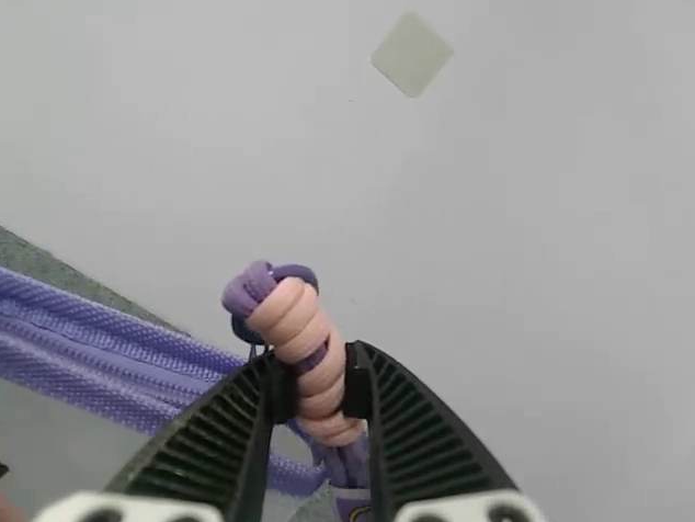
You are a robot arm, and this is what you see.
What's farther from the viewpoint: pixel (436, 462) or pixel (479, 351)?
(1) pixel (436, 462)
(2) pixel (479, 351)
2
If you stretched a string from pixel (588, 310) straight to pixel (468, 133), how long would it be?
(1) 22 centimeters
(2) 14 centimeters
1
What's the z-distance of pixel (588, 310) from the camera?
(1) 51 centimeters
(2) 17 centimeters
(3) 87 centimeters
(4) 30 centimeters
1
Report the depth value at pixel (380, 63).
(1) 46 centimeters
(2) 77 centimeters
1
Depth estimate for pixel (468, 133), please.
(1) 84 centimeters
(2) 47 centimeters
2
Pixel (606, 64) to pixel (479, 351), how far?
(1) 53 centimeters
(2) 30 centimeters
2
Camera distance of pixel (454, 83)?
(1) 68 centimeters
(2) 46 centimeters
2
